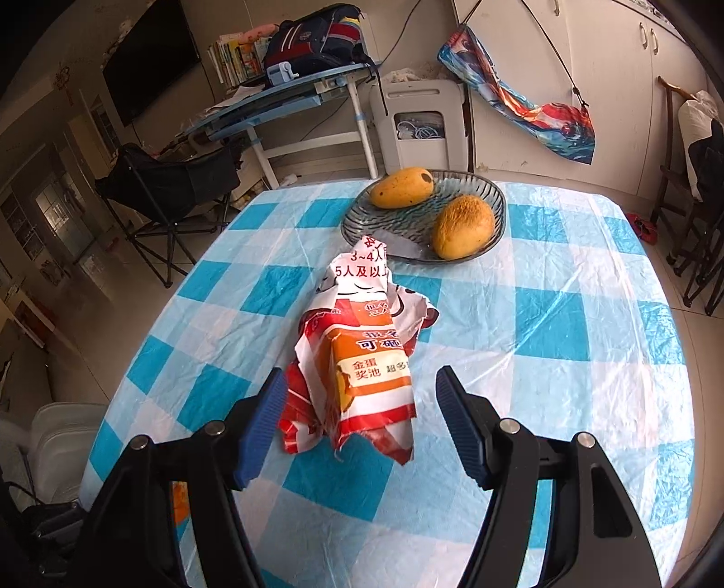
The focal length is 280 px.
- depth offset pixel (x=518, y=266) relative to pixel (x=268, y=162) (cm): -109
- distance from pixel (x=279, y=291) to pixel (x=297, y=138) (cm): 137
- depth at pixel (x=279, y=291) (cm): 23
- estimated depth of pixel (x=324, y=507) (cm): 12
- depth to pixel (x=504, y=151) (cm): 85
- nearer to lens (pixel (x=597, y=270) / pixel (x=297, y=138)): pixel (x=597, y=270)
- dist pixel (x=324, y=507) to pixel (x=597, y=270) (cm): 25
